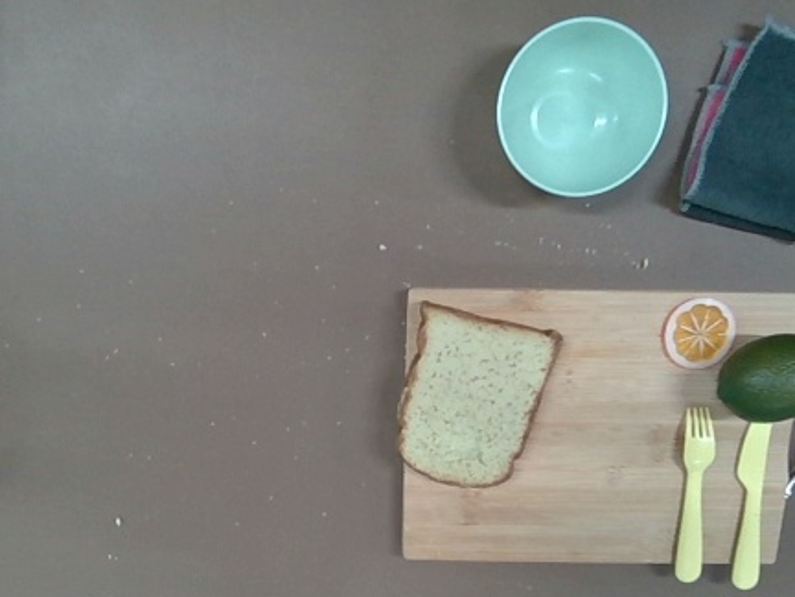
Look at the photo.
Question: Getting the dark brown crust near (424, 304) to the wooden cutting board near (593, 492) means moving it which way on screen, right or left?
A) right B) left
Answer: A

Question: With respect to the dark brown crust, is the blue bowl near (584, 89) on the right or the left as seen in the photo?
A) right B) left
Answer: A

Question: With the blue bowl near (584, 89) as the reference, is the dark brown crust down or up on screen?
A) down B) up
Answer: A

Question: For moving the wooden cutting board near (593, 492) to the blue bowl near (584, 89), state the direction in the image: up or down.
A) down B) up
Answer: B

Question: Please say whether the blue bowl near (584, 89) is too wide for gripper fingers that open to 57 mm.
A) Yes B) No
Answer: A

